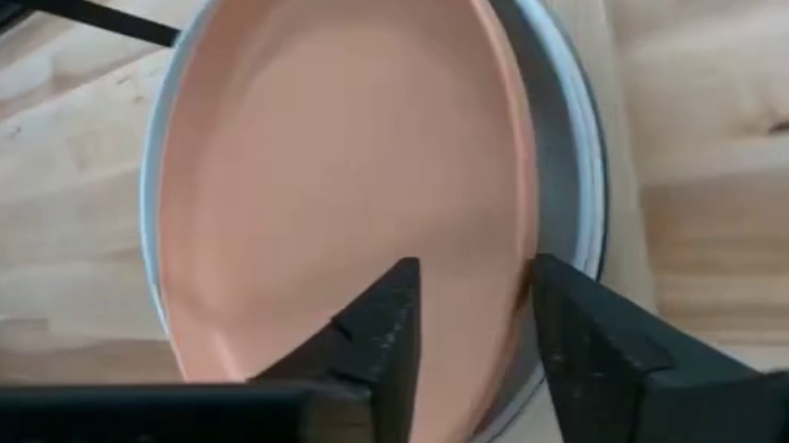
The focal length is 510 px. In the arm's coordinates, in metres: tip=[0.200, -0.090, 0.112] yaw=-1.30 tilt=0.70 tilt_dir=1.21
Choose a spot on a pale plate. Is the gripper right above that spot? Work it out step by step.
Pale plate: pixel (568, 177)
Where the gripper would land: (618, 241)
Gap right in the image ~ 0.011 m (as if seen from straight overhead; perspective puts the point's pixel left of the landing spot)
Gap up in the image ~ 0.022 m
Image right, in the arm's axes = (cos(yaw), sin(yaw)) = (cos(-1.30), sin(-1.30)) = (0.267, -0.964)
Image up, in the arm's axes = (-sin(yaw), cos(yaw)) = (0.964, 0.267)
Move = gap right * image right + gap up * image up = 0.011 * (0.267, -0.964) + 0.022 * (0.964, 0.267) = (0.024, -0.005) m
Target = tip + move = (0.200, -0.090) + (0.024, -0.005) = (0.224, -0.095) m
Length of the move = sqrt(0.024**2 + (-0.005)**2) = 0.025 m
Lined up (within 0.02 m)? 0.025 >= 0.02, so no
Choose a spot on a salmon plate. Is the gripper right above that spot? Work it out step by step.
Salmon plate: pixel (342, 144)
Where the gripper would land: (618, 241)
Gap right in the image ~ -0.076 m
Gap up in the image ~ 0.038 m
Image right, in the arm's axes = (cos(yaw), sin(yaw)) = (cos(-1.30), sin(-1.30)) = (0.267, -0.964)
Image up, in the arm's axes = (-sin(yaw), cos(yaw)) = (0.964, 0.267)
Move = gap right * image right + gap up * image up = -0.076 * (0.267, -0.964) + 0.038 * (0.964, 0.267) = (0.016, 0.083) m
Target = tip + move = (0.200, -0.090) + (0.016, 0.083) = (0.216, -0.007) m
Length of the move = sqrt(0.016**2 + 0.083**2) = 0.085 m
Lined up (within 0.02 m)? 0.085 >= 0.02, so no
